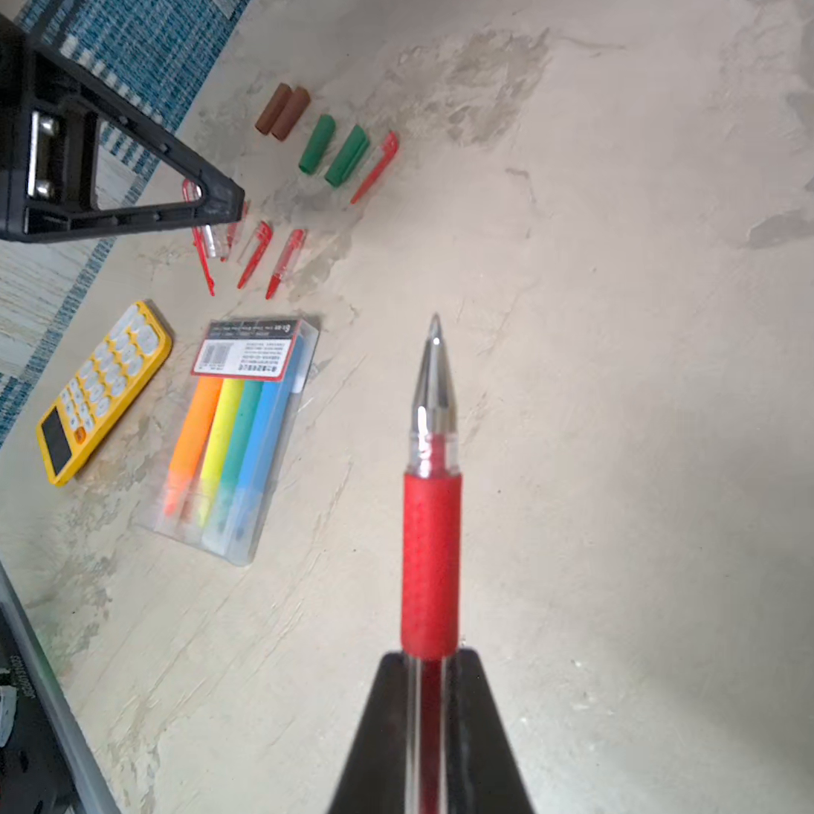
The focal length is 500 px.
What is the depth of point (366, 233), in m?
0.325
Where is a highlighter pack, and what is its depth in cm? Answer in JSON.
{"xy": [235, 415], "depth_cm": 30.8}
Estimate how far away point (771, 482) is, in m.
0.174
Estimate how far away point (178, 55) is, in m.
0.580
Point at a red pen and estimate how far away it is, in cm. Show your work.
Position in the image: (265, 229)
Opposite edges: (239, 288), (268, 224)
Span in the image = √((268 − 239)² + (288 − 224)²) = 70 px
Actual span ≈ 5.1 cm
Depth = focal length × actual span / span in the image = 500 × 5.1 / 70 = 36.4 cm
